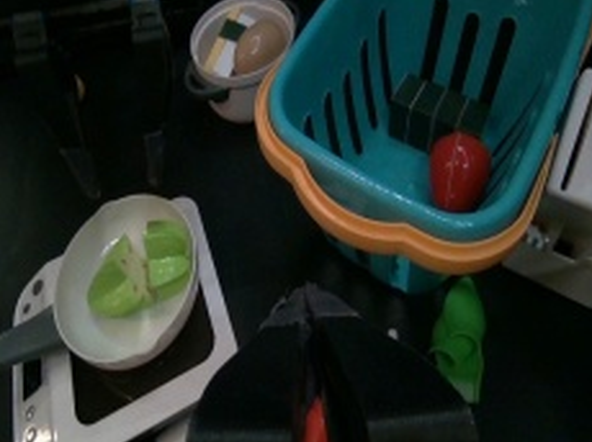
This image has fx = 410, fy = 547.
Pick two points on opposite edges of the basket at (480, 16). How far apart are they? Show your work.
Actual size ≈ 19.7 cm
Opposite edges: (292, 50), (552, 140)
Size in pixels = √((552 − 292)² + (140 − 50)²) = 275 px
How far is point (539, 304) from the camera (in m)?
0.343
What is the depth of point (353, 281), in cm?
37.8
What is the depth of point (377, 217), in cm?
27.1
